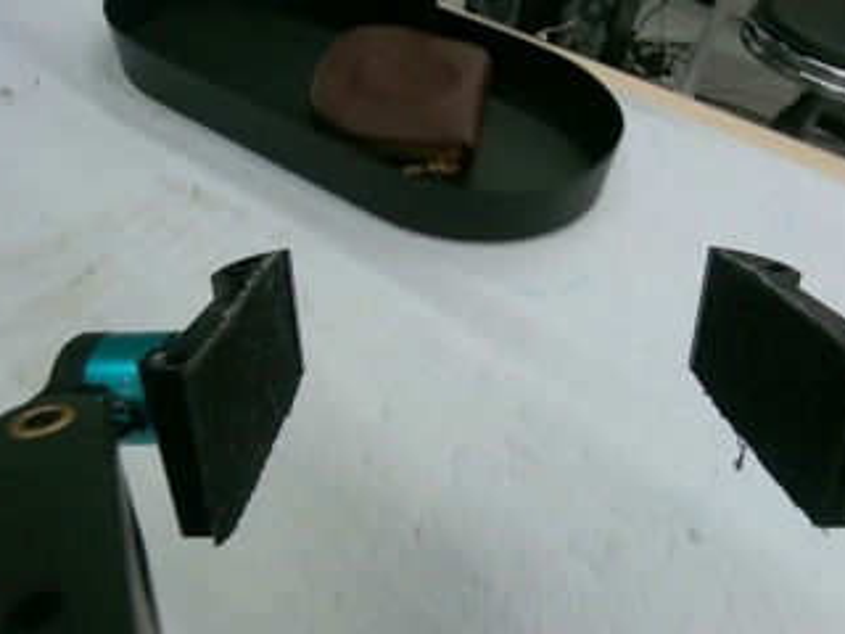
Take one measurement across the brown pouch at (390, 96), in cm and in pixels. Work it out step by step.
Real size ≈ 8.4 cm
Edges: (312, 78), (482, 118)
Size in the image = sqrt((482 - 312)^2 + (118 - 78)^2) = 175 px
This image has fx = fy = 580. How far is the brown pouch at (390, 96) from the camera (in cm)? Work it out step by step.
Distance = focal length * real size / size in the image = 580 * 8.4 / 175 = 27.8 cm
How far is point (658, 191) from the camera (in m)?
0.300
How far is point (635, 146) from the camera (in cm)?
32.7
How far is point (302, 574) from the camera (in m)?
0.156
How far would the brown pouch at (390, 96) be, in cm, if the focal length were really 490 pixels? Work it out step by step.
Distance = focal length * real size / size in the image = 490 * 8.4 / 175 = 23.5 cm
